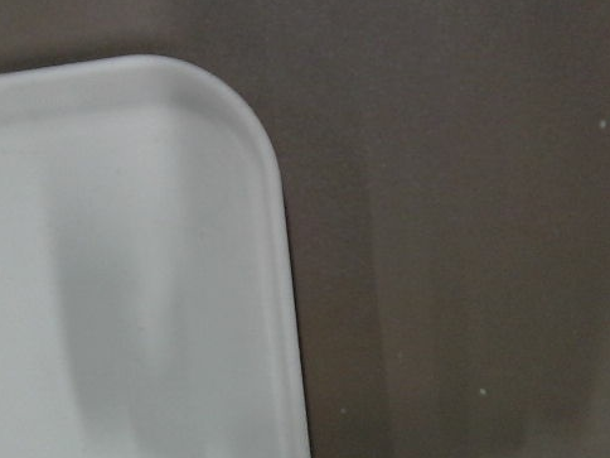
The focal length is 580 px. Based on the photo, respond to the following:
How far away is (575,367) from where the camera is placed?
0.155m

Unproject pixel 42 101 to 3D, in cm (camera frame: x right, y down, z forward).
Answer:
(-7.2, -3.5, 15.6)

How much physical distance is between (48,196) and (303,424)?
0.095 meters

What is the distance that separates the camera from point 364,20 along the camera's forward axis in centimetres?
15.1

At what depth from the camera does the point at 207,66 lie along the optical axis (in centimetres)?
15.4

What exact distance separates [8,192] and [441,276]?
0.121 meters

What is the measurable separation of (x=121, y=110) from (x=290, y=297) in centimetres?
6.8

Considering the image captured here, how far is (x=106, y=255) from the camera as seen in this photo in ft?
0.524

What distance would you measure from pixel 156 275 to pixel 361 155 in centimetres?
6.4

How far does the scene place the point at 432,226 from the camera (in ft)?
0.506

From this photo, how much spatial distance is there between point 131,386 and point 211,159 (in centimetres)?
6.8

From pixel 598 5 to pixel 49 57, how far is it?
0.466ft

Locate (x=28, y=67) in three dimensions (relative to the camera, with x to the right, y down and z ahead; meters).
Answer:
(-0.076, -0.044, 0.157)

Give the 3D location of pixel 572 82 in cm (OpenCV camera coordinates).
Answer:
(6.7, -3.6, 14.9)

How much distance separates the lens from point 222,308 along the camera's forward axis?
15.9cm

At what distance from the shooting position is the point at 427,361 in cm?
15.8

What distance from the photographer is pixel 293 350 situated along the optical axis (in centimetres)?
15.8

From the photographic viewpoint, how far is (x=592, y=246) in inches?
5.98
